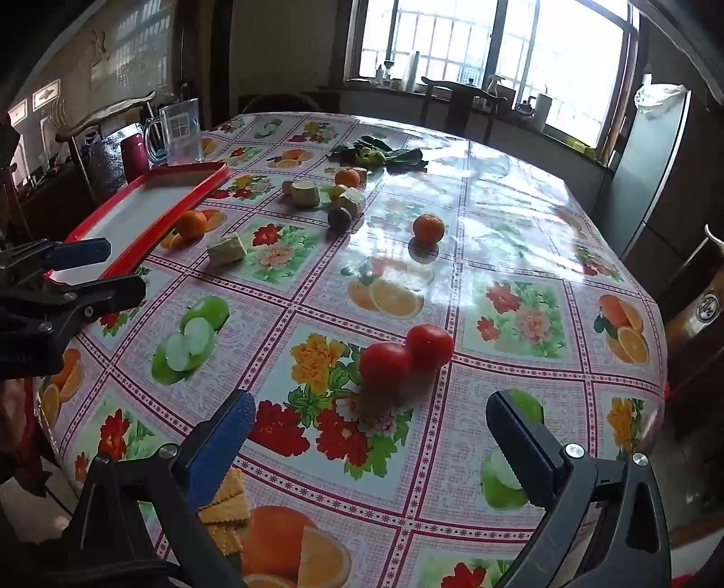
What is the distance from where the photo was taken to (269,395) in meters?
0.166

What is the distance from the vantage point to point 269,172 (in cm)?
39.7

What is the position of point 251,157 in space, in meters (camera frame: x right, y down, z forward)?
(-0.229, -0.300, 0.446)

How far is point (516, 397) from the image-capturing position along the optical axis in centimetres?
17.5

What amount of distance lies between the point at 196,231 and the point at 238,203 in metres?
0.089

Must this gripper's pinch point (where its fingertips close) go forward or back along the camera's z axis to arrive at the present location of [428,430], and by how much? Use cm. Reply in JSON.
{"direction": "forward", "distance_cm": 3.3}

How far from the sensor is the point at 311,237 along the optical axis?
280mm

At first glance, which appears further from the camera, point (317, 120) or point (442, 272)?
point (317, 120)

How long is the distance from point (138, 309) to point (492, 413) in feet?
0.926

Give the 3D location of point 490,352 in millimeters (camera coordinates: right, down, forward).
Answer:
(96, 32, 205)

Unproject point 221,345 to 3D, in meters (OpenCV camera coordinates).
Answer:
(-0.109, 0.025, 0.183)

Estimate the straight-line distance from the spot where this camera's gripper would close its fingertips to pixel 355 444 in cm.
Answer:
4.9

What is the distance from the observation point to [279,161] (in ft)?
1.419

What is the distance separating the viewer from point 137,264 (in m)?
0.230

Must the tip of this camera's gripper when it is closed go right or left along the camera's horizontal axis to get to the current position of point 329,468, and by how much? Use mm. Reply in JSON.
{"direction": "left", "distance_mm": 24}

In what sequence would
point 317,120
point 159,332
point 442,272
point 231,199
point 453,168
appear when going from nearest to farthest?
1. point 159,332
2. point 442,272
3. point 231,199
4. point 453,168
5. point 317,120

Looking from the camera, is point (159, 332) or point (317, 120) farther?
point (317, 120)

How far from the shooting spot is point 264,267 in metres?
0.242

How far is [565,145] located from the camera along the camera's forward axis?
1.108 meters

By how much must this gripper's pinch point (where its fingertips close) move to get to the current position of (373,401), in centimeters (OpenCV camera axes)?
(0.1, 2.1, 4.3)

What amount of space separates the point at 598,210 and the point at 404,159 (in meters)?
1.620

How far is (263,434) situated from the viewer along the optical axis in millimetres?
148

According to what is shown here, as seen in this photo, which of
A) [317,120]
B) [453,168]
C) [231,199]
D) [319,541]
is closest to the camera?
[319,541]

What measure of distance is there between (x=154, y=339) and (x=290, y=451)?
14.4 cm

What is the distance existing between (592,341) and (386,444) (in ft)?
0.660

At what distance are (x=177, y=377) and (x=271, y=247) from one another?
158 mm
